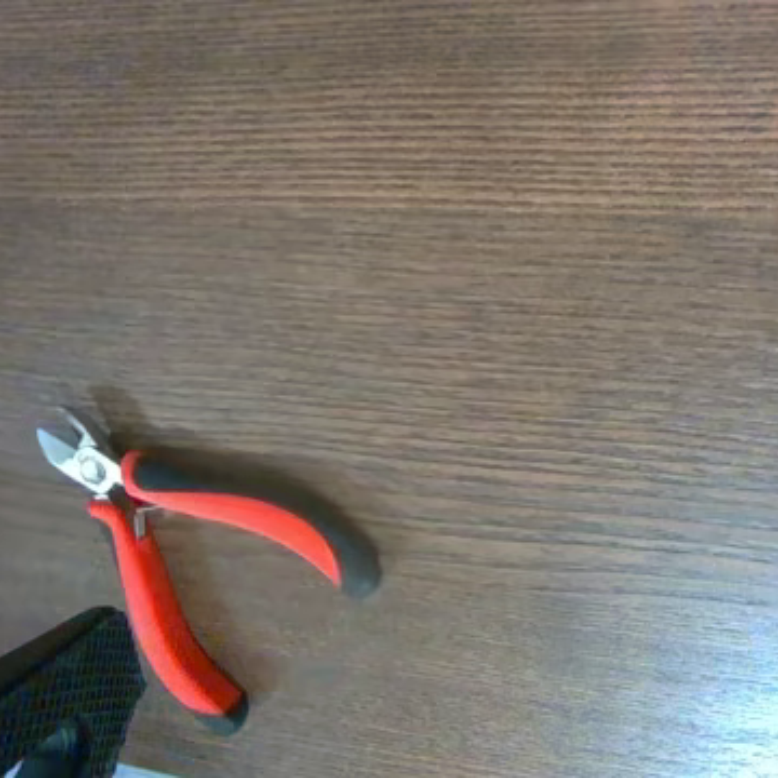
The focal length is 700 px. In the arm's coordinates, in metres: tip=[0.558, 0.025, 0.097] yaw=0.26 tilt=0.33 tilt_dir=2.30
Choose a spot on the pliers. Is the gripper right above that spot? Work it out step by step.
Pliers: at (132, 483)
Where the gripper would land: (522, 464)
Gap right in the picture ~ -0.112 m
Gap up in the picture ~ -0.009 m
Picture right, in the arm's axes = (cos(yaw), sin(yaw)) = (cos(0.26), sin(0.26)) = (0.966, 0.257)
Picture up, in the arm's axes = (-sin(yaw), cos(yaw)) = (-0.257, 0.966)
Move = gap right * picture right + gap up * picture up = -0.112 * (0.966, 0.257) + (-0.009) * (-0.257, 0.966) = (-0.106, -0.037) m
Goal = tip + move = (0.558, 0.025) + (-0.106, -0.037) = (0.452, -0.012) m
Length of the move = sqrt((-0.106)**2 + (-0.037)**2) = 0.112 m
Lined up (within 0.02 m)? 0.112 >= 0.02, so no
